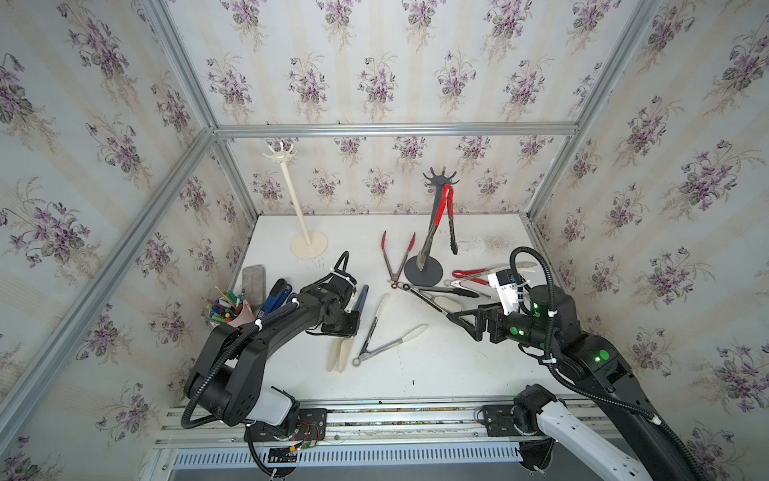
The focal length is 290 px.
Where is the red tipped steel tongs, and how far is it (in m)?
(394, 275), 1.025 m
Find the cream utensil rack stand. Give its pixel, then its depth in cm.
(306, 244), 112.1 cm
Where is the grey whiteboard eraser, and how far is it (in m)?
(253, 277), 0.996 m
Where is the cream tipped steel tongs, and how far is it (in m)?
(364, 353), 0.845 m
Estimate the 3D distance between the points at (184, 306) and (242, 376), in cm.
54.6
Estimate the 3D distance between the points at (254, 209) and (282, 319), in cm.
83.0
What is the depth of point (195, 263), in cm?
90.5
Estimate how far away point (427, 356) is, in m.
0.865
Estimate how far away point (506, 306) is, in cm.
59.8
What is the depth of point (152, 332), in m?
0.732
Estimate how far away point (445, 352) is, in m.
0.878
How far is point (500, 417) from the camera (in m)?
0.751
